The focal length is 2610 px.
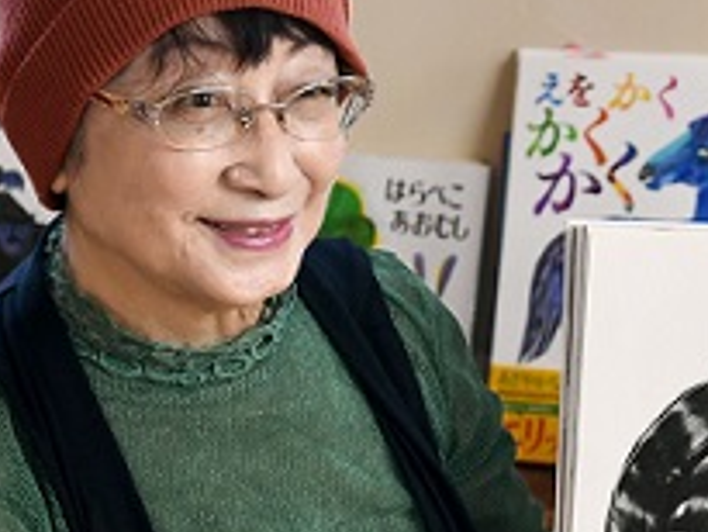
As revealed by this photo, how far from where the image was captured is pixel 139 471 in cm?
153

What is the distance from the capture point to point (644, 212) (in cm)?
247

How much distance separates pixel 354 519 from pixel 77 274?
0.73ft

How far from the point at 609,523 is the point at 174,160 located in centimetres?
38

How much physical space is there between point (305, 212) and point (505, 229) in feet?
3.31

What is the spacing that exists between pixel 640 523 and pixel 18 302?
1.34 feet

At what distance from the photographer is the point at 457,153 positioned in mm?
2569

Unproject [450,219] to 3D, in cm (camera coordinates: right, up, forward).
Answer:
(9, 5, 255)

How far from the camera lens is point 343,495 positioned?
5.18ft

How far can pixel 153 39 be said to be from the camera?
1.44 metres

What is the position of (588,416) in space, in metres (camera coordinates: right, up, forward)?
(0.15, -0.09, 1.63)

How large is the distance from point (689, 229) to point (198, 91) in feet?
1.13

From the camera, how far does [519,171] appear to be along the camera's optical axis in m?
2.50

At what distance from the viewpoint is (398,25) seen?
8.35 feet

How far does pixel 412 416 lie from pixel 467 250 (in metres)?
0.92

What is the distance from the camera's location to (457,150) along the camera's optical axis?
257 centimetres

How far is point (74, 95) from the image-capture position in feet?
4.79

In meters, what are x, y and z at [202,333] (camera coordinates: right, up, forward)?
(-0.09, -0.04, 1.55)
